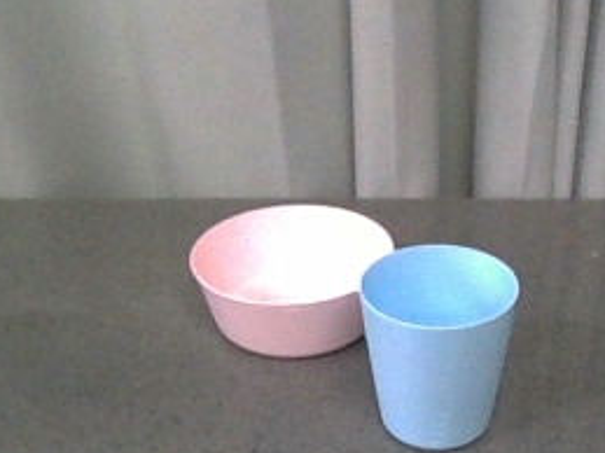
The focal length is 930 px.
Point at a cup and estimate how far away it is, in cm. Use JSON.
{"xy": [435, 302], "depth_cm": 48.4}
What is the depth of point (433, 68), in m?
0.670
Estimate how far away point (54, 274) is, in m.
0.621
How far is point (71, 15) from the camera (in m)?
0.661
